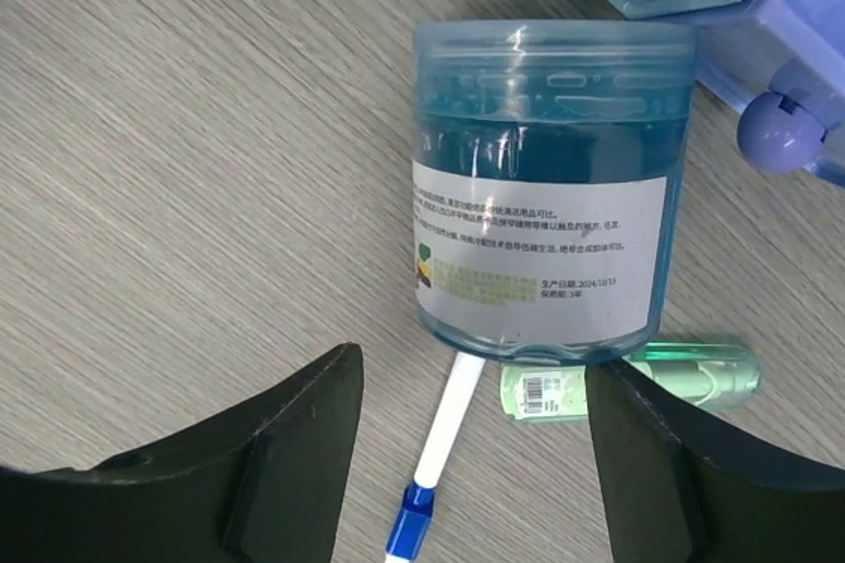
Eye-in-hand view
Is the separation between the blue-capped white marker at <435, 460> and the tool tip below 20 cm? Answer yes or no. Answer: Yes.
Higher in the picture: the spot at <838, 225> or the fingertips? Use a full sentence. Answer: The spot at <838, 225> is higher in the picture.
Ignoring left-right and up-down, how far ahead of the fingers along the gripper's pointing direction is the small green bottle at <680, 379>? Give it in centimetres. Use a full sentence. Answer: Measured along the approach axis, the fingertips are short of the small green bottle at <680, 379> by 1.7 cm.
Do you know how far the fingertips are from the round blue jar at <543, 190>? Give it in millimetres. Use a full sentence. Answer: Measured at the fingertips, my distance to the round blue jar at <543, 190> is 52 mm.
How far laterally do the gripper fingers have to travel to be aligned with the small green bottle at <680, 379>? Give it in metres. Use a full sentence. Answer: For the fingers to line up with the small green bottle at <680, 379>, the hand should shift 0.067 m to the right.
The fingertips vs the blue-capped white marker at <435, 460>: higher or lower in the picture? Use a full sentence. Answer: The fingertips are higher in the picture.
